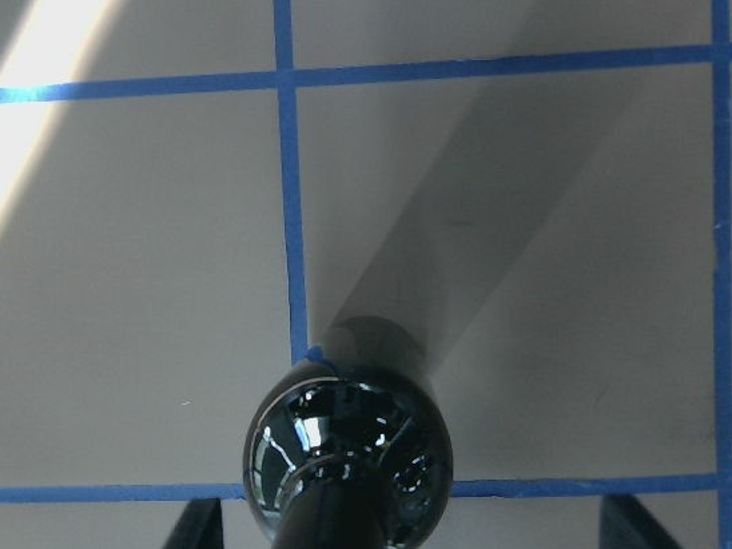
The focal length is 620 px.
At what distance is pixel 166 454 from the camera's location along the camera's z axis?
0.37m

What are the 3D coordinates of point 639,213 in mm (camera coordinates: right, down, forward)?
(152, -34, 347)

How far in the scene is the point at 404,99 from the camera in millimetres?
349

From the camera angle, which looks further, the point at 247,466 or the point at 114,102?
the point at 114,102

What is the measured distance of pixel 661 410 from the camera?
1.156 ft

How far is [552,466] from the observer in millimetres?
356

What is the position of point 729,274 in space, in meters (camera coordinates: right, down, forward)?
(0.204, 0.000, 0.347)

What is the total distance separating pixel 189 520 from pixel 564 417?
0.888 ft

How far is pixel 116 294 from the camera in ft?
1.19

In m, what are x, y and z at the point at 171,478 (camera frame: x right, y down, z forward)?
(-0.116, 0.123, 0.367)

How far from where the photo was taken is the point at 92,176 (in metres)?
0.36

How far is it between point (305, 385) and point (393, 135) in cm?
17.1

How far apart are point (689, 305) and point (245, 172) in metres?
0.26

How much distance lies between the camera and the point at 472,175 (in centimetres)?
35.0

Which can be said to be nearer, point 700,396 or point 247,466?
point 247,466

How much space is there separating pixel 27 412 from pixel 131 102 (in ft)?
0.64

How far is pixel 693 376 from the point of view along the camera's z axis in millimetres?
350

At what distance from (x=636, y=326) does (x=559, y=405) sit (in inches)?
2.46

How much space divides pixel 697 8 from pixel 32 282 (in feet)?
1.34

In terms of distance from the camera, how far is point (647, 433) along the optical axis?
1.159ft

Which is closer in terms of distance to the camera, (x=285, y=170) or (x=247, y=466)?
(x=247, y=466)
